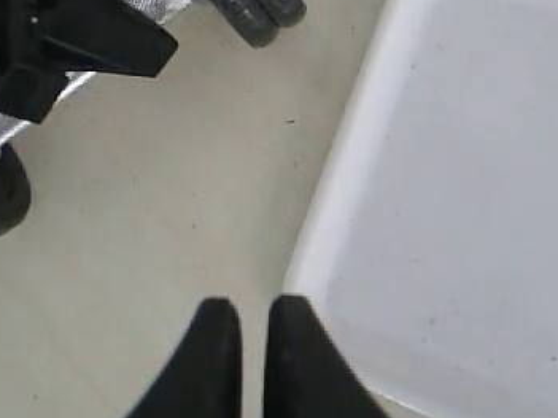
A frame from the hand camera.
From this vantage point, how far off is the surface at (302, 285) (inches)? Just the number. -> 13.7
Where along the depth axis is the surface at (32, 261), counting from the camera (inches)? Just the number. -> 15.3
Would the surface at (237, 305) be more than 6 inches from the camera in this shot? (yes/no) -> Yes.
